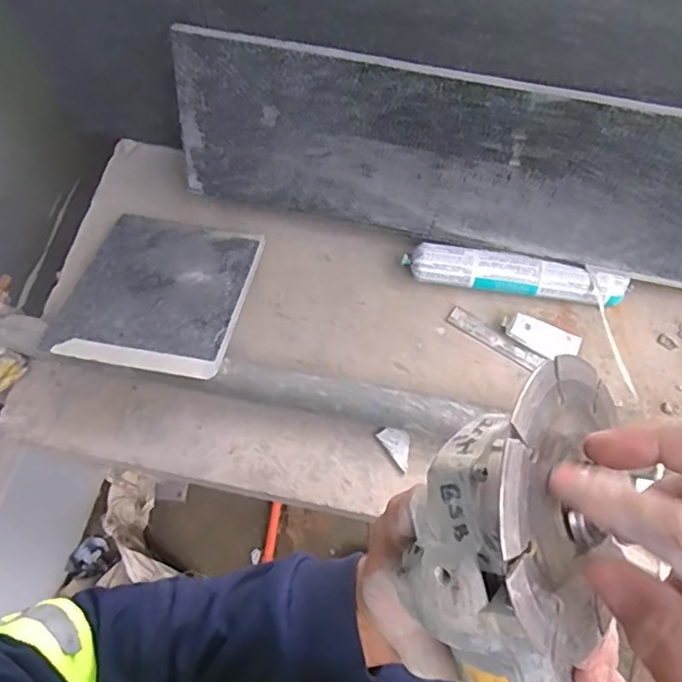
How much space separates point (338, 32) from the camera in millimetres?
598

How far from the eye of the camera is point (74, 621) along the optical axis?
322 millimetres

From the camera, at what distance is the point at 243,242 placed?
0.76 meters

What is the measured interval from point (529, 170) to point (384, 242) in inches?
8.01

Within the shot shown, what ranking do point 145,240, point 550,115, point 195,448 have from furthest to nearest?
point 145,240, point 195,448, point 550,115

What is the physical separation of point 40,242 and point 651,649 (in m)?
1.22

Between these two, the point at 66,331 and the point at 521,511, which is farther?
the point at 66,331

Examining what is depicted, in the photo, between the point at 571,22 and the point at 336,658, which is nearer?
the point at 336,658

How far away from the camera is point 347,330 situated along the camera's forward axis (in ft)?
2.44

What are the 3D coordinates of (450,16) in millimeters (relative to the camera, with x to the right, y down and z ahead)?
(106, -314, 552)

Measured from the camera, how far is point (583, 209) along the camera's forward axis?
67.3 cm

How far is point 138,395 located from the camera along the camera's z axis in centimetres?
71.7

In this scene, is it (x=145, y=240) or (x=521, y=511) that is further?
(x=145, y=240)

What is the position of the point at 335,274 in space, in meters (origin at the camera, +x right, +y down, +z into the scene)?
(-0.007, -0.089, 0.761)

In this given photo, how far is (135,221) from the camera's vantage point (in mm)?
774

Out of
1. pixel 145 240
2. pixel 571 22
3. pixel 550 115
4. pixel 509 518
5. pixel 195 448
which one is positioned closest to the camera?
pixel 509 518

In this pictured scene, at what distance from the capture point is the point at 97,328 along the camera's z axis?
0.66m

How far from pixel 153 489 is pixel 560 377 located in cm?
132.8

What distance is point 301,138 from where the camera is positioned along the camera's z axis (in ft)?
2.23

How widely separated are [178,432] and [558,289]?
19.78 inches

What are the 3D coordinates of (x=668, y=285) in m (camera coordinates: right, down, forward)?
(0.426, -0.072, 0.740)

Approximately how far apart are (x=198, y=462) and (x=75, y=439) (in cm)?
16.2

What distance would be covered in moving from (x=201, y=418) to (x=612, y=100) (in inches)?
22.94
